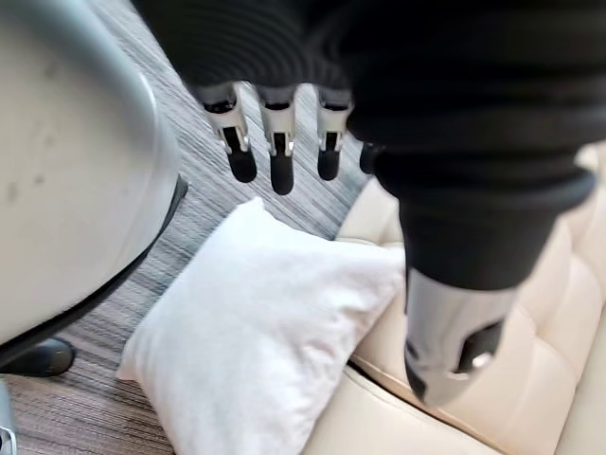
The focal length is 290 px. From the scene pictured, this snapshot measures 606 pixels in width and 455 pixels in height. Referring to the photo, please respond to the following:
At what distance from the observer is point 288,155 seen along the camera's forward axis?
0.172 metres

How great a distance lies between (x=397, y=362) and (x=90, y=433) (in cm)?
53.6

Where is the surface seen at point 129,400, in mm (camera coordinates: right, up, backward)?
(-330, -300, -519)

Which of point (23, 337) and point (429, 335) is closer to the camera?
point (429, 335)

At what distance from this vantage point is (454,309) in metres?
0.068

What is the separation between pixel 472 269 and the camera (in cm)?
6.2

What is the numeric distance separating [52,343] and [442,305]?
2.033 feet

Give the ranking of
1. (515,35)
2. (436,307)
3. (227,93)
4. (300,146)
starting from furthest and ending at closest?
(300,146) → (227,93) → (436,307) → (515,35)

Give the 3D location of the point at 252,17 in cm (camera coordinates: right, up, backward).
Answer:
(-1.2, 4.4, -5.8)

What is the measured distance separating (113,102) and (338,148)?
4.14 inches

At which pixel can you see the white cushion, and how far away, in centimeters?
(247,352), 35.9 centimeters

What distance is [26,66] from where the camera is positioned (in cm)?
8.0

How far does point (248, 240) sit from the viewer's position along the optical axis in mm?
503

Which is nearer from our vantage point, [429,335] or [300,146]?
[429,335]

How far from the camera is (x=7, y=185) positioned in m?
0.085

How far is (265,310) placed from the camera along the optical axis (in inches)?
15.02

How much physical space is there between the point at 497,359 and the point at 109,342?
62.8 centimetres

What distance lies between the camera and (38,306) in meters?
0.108
